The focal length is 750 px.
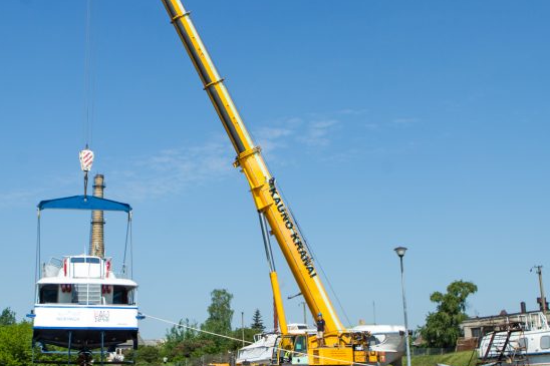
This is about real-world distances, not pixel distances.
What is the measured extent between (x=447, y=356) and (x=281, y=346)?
28.2 meters

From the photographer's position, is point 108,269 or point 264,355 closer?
point 108,269

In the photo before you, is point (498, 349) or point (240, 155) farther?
point (498, 349)

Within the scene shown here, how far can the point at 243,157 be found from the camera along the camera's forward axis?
2829 cm

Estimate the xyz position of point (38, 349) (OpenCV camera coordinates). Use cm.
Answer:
(-848, 598, 2640)

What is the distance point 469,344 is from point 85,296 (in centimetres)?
3558

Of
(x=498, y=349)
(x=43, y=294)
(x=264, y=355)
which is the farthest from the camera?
(x=264, y=355)

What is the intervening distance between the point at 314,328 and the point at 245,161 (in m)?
6.71

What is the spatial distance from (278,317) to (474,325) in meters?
34.8

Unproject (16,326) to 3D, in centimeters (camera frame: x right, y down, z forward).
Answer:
(-2489, 1386, 7073)

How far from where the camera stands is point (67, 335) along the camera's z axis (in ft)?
83.4

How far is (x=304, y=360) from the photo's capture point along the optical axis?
86.4 feet

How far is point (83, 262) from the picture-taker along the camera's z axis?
25685mm

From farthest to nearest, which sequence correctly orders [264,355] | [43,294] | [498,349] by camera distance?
1. [264,355]
2. [498,349]
3. [43,294]

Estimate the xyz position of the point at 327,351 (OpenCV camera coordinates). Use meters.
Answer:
(1.78, 5.80, 25.95)

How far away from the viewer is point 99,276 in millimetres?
25502

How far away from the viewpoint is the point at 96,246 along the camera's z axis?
6911 cm

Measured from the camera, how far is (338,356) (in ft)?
85.3

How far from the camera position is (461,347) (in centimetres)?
5416

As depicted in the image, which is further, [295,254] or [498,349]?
[498,349]

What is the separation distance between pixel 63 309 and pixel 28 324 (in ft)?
179

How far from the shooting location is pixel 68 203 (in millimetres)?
24644

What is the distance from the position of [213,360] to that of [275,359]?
4455 cm
